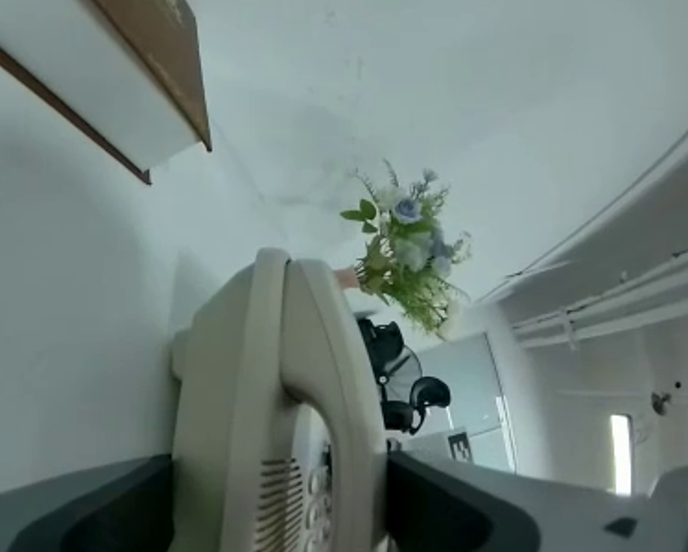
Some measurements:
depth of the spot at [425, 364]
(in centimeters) Estimated at 303.3 centimeters.
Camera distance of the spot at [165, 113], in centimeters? About 11.2 centimeters from the camera.
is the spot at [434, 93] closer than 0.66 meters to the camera yes
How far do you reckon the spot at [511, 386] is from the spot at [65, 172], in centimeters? Around 368.8 centimeters.
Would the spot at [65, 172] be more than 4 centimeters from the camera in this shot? yes
